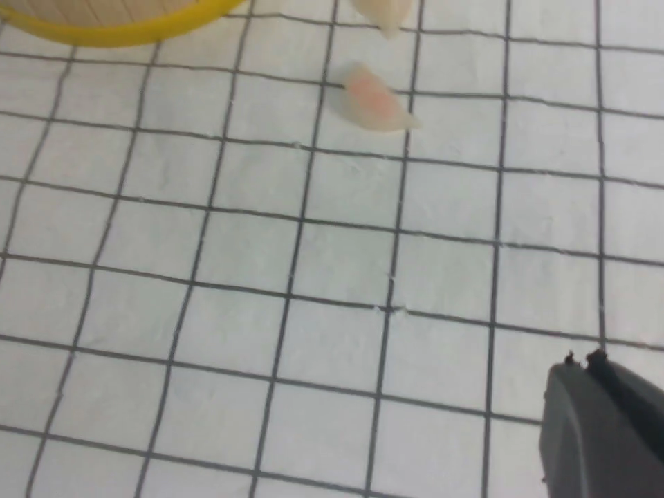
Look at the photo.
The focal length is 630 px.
**Question:** Is distance camera to point (x=45, y=392) smaller than 60 cm? Write 1 for yes and 0 for no.
**Answer:** 1

**Question:** Please tell me the depth of point (x=516, y=176) as seen from the camera. Round it. Reply in plain English.
**Answer:** It's about 31 cm away.

**Question:** Guess how far point (x=590, y=330) is from the lens. Round it. Reply in plain English.
**Answer:** I'd say 28 cm.

